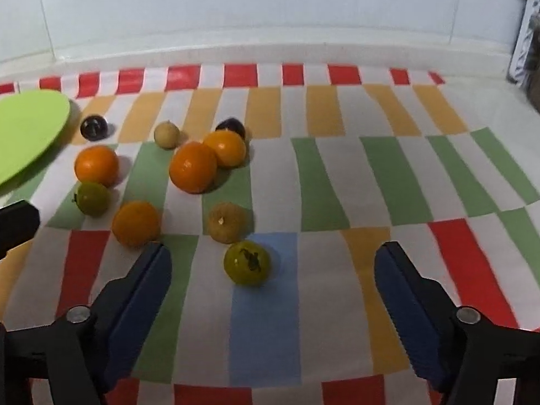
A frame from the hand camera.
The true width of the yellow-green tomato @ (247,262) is 0.03m.
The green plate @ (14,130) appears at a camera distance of 0.33m.
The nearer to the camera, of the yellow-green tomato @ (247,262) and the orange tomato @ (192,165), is the yellow-green tomato.
